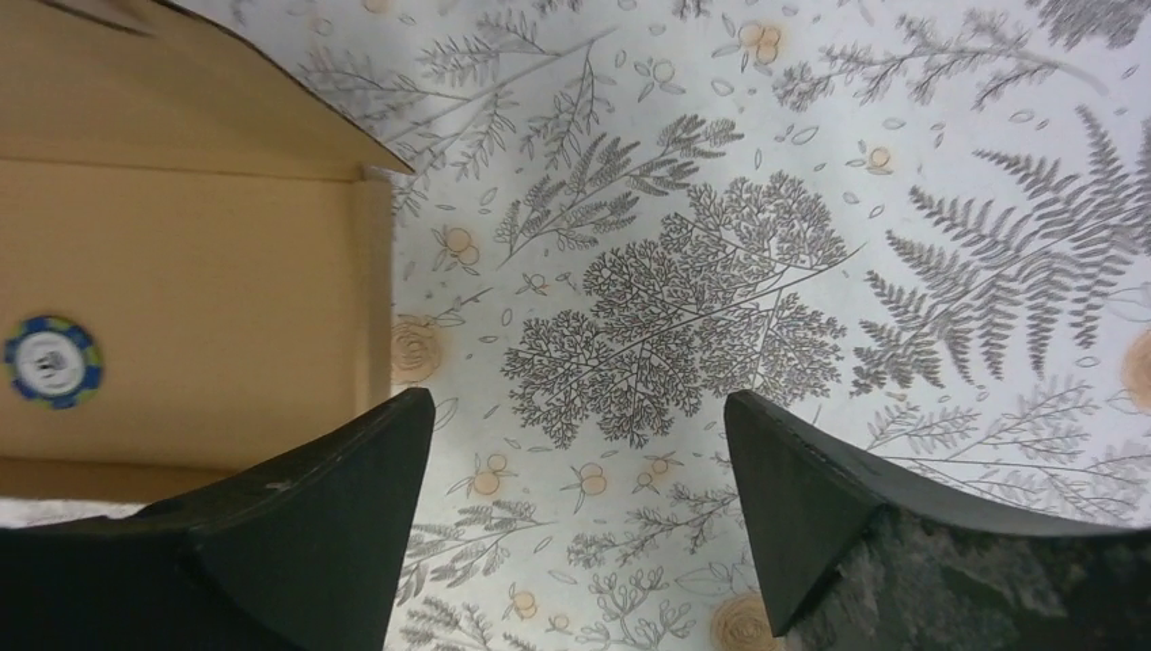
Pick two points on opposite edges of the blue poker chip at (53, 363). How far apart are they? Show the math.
Real size ≈ 4.1 cm
Edges: (38, 316), (68, 407)
Size in the image = √((68 - 38)² + (407 - 316)²) = 96 px
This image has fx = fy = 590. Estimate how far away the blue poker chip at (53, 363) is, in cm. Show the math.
Distance from the camera = focal length × real size / size in the image = 590 × 4.1 / 96 = 25.2 cm
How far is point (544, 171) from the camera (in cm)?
23.9
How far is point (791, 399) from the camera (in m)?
0.255
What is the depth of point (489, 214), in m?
0.242
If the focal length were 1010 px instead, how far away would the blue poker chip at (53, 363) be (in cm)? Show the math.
Distance from the camera = focal length × real size / size in the image = 1010 × 4.1 / 96 = 43.1 cm
